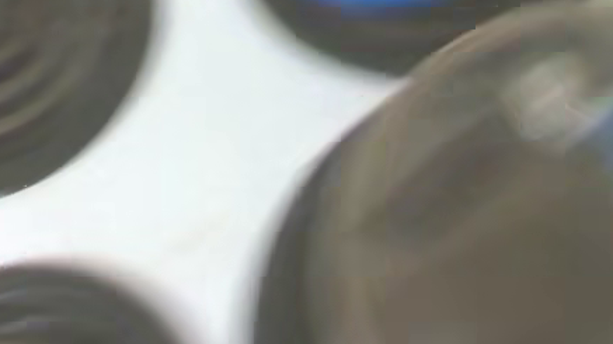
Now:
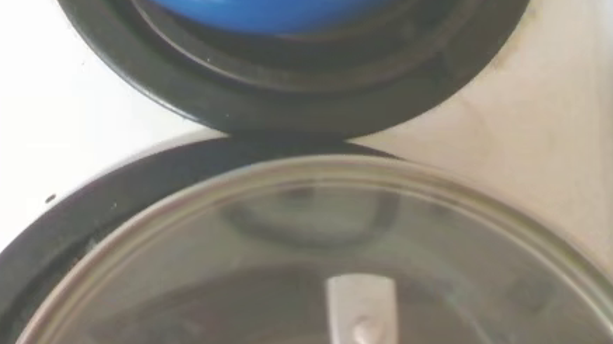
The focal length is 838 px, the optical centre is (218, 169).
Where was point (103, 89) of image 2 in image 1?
[315, 87]
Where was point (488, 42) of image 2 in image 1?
out of view
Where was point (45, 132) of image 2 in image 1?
[283, 128]
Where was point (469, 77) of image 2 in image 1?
out of view
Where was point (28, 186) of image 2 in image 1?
[283, 166]
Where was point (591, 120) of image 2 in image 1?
out of view
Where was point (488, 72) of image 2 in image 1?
out of view
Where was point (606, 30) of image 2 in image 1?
out of view
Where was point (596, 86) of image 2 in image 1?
out of view
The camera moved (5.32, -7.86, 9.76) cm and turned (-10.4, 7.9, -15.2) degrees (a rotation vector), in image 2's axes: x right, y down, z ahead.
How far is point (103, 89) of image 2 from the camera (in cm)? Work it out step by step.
Same point in image 1: (315, 87)
Lens distortion: small
Corrected for the turn = (315, 87) rotated by (10.4, -7.9, 15.2) degrees = (240, -54)
Disparity in y = -54 - 89 = -143 px
Pixels from centre = -54 - 169 = -223 px
Depth = (focal length * move down - pixels from centre * move ahead) / disparity = (838 * (-7.86) - (-223) * 9.76) / (-143) = (-6586.68 - (-2176.48)) / (-143) = -4410.2 / (-143) = 30.8 cm
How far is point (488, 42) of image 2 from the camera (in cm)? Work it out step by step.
Same point in image 1: out of view, so can't triangulate
Depth ≈ 31.2 cm
